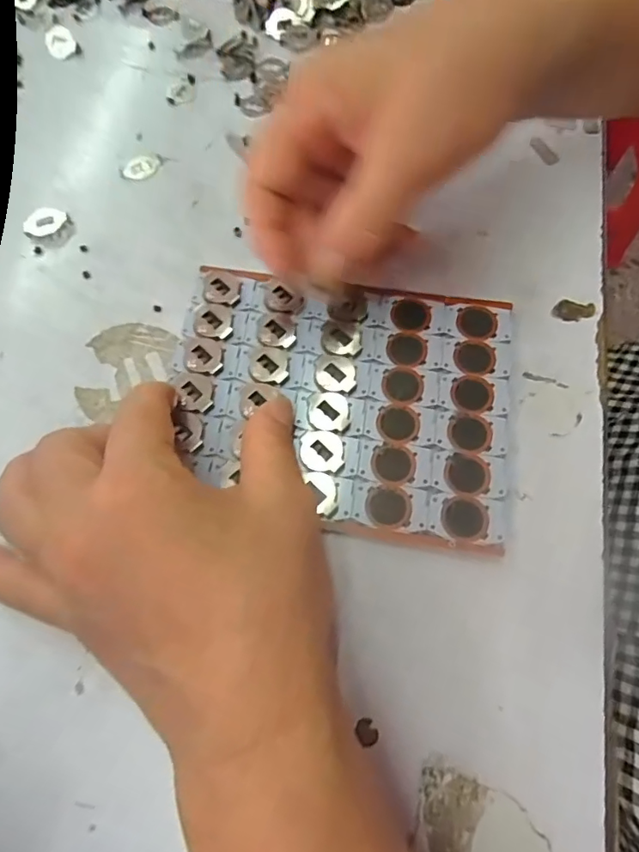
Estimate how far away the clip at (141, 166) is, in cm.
26.6
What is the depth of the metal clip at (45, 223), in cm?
25.2
